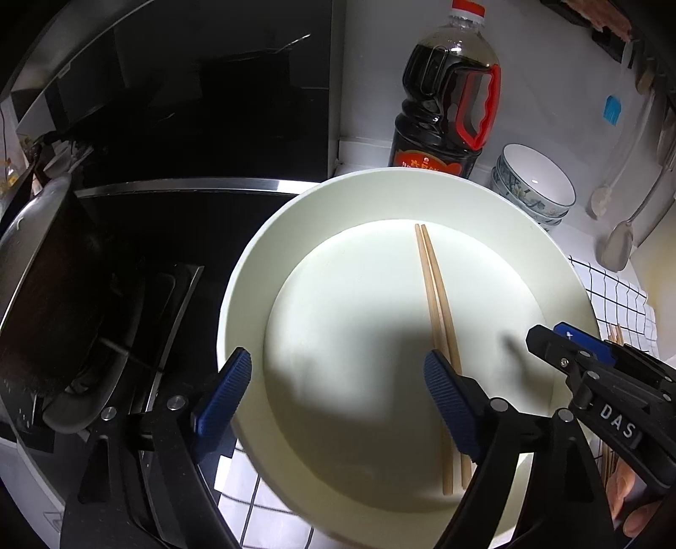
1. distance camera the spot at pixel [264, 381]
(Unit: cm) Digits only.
16.5
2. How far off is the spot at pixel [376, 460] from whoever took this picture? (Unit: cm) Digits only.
14.2
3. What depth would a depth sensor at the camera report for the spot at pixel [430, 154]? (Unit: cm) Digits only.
22.2
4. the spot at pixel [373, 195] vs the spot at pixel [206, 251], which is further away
spot at pixel [206, 251]
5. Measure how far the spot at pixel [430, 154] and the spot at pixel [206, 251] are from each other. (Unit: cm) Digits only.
25.5
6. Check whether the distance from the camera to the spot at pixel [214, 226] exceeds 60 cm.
No.
